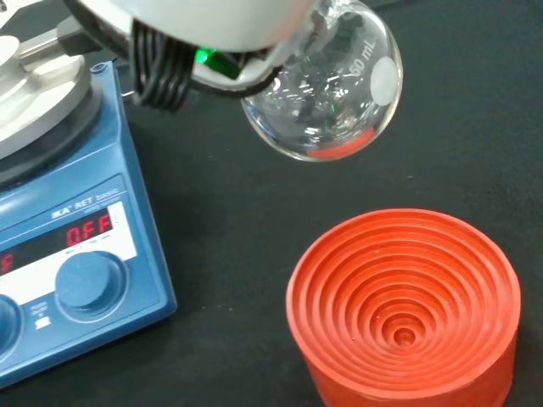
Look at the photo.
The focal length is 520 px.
Which one is farther, camera-wise: the ribbed stand seen at <404, 309> or the round knob seen at <77, 263>? Return JSON.
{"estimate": "round knob"}
Checking: how far is the round knob seen at <77, 263> from the ribbed stand seen at <404, 309> in m? Return JSON.
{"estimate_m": 0.176}
Tell me the distance between the camera and the point at <497, 125>. Report lengths in m. Return JSON.
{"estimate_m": 0.359}
